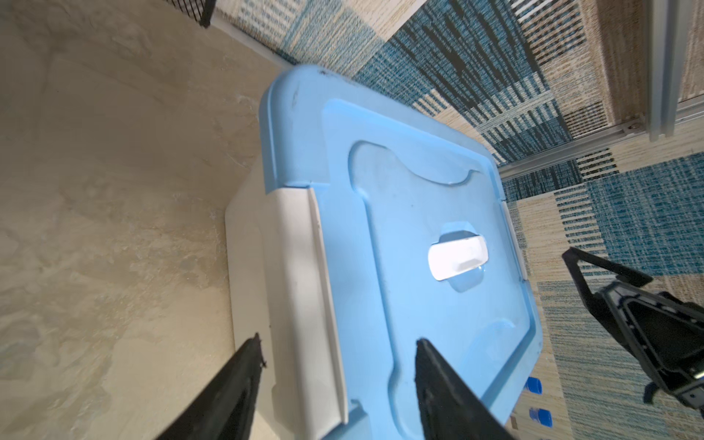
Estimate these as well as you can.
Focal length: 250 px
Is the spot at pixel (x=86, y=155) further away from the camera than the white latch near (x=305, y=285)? Yes.
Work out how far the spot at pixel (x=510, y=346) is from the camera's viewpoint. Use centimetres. 23.4 centimetres.
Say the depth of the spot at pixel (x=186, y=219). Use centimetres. 24.3 centimetres.
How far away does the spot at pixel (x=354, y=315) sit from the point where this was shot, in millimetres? 121 millimetres.
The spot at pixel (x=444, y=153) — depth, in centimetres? 24.2 centimetres.
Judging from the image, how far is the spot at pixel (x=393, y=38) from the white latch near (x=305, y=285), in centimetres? 41.3 centimetres.
